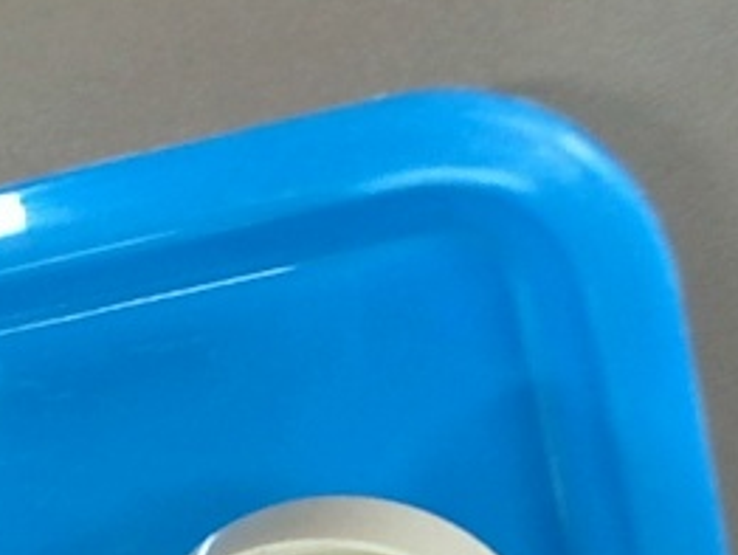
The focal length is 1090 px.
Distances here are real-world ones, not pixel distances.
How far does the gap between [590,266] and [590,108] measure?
41 millimetres

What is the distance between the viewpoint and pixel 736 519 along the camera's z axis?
0.653 ft

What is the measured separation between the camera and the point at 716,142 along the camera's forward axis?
0.630ft

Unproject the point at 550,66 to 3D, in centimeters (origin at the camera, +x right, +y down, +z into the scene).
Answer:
(3.2, -3.7, 19.4)

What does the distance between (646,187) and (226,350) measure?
0.082m

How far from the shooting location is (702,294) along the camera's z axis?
195 millimetres

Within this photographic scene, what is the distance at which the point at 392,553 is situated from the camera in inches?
5.15

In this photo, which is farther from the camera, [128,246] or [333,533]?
[128,246]

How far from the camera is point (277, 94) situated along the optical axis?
0.655ft

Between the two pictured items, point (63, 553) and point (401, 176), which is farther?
point (63, 553)

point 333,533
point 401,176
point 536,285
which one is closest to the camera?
point 333,533

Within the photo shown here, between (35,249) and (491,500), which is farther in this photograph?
(491,500)

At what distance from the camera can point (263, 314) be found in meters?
0.203

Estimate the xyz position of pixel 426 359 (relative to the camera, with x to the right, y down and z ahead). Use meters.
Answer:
(0.011, 0.015, 0.200)

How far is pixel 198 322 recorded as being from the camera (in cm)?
20.4

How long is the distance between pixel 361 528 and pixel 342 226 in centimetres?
6.8

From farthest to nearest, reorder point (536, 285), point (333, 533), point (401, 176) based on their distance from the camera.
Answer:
1. point (536, 285)
2. point (401, 176)
3. point (333, 533)

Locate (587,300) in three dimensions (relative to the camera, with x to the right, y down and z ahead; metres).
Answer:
(0.033, 0.004, 0.165)

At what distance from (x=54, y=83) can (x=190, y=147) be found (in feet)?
0.166

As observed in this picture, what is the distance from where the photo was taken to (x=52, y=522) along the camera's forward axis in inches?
8.37

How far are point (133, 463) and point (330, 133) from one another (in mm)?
83

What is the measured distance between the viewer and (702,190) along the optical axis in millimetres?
193
